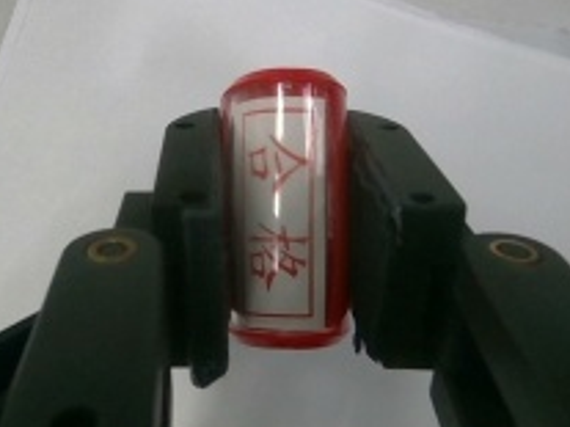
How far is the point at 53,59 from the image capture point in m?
0.133

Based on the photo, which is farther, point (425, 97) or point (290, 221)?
point (425, 97)

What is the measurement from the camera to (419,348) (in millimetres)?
91

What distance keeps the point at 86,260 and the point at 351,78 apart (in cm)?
8.1

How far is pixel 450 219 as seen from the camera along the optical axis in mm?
84

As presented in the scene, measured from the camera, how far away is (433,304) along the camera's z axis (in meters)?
0.088

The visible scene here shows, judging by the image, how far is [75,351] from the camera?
60 millimetres

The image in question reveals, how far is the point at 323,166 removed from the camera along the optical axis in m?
0.102

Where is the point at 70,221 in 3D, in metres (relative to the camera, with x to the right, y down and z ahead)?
(-0.048, 0.002, 0.130)

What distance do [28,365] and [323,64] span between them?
9.7 centimetres

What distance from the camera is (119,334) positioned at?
63mm

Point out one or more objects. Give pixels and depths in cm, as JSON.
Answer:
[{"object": "sheet", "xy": [508, 150], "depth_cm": 13.7}, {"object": "stamp", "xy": [285, 210], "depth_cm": 10.0}]

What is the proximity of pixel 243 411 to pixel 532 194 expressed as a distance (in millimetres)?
80

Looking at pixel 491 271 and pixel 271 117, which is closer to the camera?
pixel 491 271

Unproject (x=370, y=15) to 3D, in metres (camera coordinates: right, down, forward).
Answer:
(0.019, -0.045, 0.137)

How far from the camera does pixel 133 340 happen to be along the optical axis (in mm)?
63
